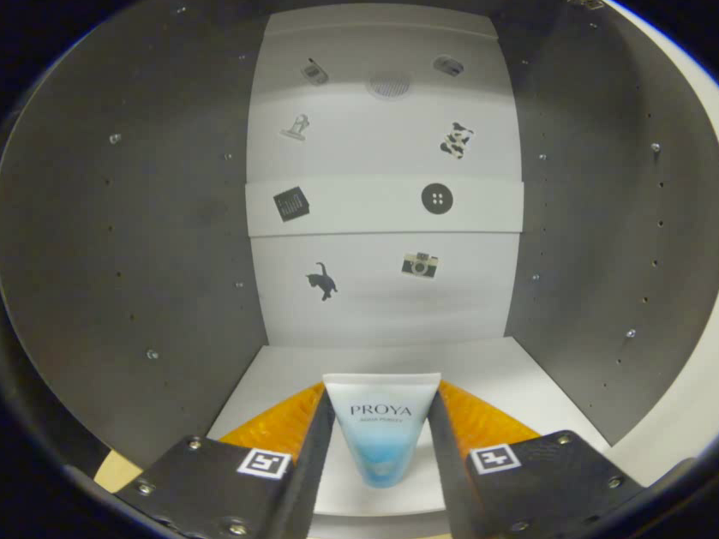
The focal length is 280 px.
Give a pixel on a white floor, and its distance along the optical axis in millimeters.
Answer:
(495, 374), 264 millimeters

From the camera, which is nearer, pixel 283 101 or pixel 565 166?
pixel 565 166

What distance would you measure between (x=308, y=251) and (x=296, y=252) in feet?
0.053

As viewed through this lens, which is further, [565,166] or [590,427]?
[565,166]

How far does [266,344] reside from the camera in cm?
35.8

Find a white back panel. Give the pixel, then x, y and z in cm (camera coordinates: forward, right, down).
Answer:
(384, 289), at (34.5, 3.0, 2.8)

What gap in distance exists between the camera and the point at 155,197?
161 millimetres

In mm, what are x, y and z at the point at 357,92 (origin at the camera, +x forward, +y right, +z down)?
(287, -7, -253)

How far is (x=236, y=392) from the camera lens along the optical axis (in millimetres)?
250

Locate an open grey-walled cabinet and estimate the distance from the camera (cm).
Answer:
(170,237), 18.3 cm

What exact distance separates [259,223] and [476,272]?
0.921ft

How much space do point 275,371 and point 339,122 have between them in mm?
342

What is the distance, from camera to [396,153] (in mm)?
305

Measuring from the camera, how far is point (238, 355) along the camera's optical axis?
0.914 ft

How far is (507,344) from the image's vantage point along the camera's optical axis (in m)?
0.321

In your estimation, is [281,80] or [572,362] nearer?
[572,362]

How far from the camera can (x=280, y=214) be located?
32.3cm

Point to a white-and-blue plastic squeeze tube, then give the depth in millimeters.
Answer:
(381, 430), 114 millimeters

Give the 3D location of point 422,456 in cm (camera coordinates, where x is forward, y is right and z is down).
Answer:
(17.1, 4.6, 16.9)

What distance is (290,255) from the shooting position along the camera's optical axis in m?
0.336

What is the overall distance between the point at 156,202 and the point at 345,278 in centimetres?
23.4
